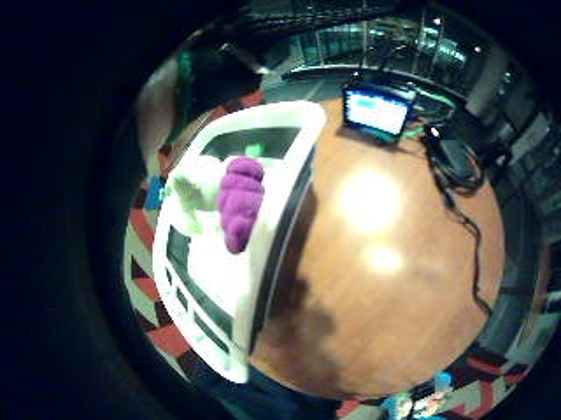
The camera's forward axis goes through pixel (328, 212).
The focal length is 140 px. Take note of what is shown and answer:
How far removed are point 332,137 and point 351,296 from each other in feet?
1.052

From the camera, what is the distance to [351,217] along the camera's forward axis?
23.1 cm

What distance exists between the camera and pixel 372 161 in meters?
0.264

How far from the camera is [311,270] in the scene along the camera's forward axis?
0.210 m

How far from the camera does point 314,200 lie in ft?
0.820

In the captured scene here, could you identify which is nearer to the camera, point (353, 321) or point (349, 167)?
point (353, 321)

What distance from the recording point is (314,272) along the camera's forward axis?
20.8cm

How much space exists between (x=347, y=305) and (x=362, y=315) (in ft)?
0.097

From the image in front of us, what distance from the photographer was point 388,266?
19.6cm

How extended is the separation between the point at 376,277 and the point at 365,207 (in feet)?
0.372

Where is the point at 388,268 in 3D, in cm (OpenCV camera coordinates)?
(9.0, 8.6, 19.6)

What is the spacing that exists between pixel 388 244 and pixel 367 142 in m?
0.216

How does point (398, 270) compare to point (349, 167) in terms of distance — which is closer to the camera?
point (398, 270)

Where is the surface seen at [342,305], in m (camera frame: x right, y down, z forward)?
(0.021, 0.142, 0.188)

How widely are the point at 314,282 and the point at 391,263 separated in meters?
0.122

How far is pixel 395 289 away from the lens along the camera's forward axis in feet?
0.614

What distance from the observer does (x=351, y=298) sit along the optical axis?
0.628 feet

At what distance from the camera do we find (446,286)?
166 millimetres

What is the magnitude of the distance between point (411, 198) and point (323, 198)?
15.7 cm

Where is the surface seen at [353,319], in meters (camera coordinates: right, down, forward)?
(0.038, 0.167, 0.180)
